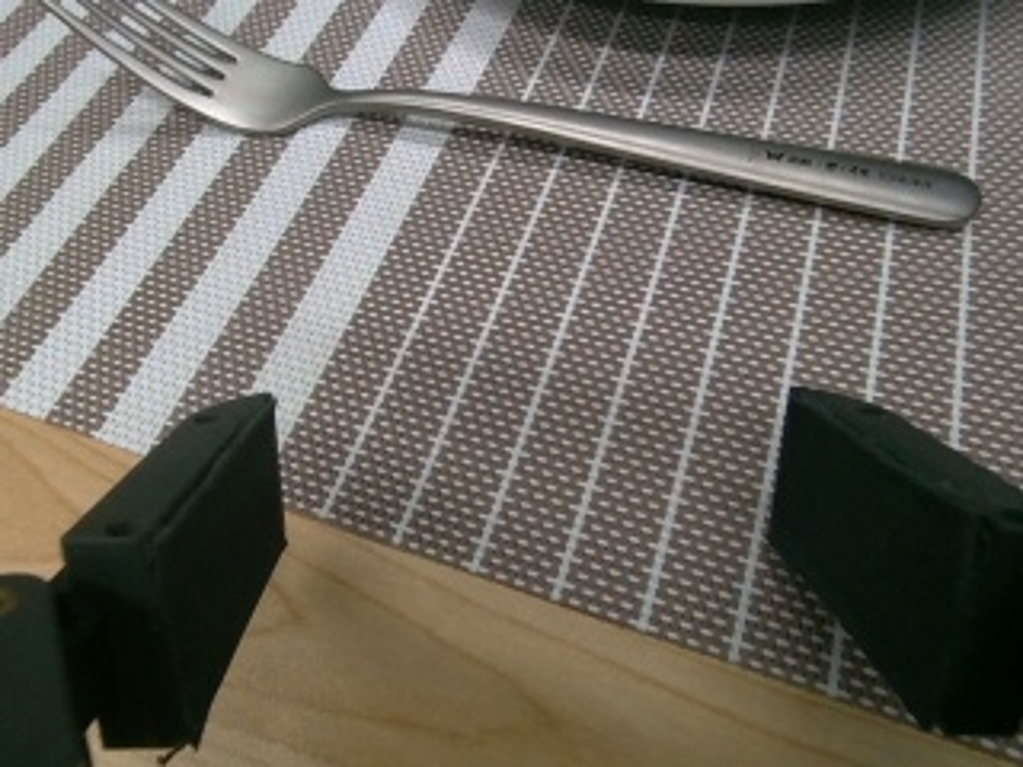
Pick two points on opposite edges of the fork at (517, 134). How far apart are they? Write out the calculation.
Real size ≈ 17.6 cm
Endpoints: (90, 42), (943, 226)
Size in pixels = √((943 − 90)² + (226 − 42)²) = 873 px
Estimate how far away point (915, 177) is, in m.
0.13
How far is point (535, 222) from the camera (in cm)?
13.7
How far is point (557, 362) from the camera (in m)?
0.12
